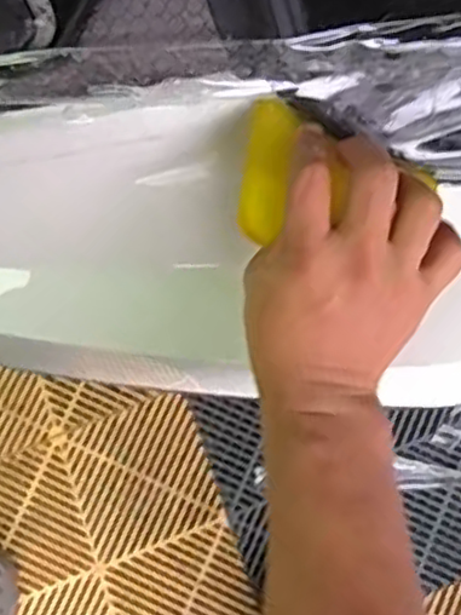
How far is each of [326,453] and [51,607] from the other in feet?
3.051

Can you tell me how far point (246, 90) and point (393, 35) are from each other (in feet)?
0.248

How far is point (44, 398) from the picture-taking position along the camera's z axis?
1.181m

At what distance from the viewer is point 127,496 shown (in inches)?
45.90

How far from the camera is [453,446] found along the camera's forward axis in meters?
1.109

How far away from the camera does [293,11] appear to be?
33.5 cm

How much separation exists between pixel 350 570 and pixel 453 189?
211 millimetres

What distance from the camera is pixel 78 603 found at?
1.169m

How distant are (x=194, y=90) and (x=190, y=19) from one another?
3.4 centimetres

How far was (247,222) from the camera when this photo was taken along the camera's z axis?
0.366 meters

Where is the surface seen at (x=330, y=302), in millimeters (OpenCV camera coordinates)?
(46, -3, 351)

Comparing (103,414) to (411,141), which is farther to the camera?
(103,414)

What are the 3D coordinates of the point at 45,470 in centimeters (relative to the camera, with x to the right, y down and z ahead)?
(-26.1, 22.8, 117.5)

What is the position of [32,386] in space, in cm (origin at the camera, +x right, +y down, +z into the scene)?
(-28.6, 11.1, 118.5)

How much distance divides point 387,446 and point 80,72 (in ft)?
0.728

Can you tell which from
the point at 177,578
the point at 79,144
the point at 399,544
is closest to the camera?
the point at 399,544

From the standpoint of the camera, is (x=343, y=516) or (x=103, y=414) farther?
(x=103, y=414)

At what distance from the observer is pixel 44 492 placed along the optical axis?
117.8 centimetres

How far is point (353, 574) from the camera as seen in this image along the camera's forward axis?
13.61 inches

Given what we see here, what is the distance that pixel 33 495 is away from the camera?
1178mm

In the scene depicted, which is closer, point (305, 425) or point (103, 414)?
point (305, 425)

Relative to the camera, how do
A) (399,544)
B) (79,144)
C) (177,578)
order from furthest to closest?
(177,578)
(79,144)
(399,544)

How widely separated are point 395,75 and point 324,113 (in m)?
0.040
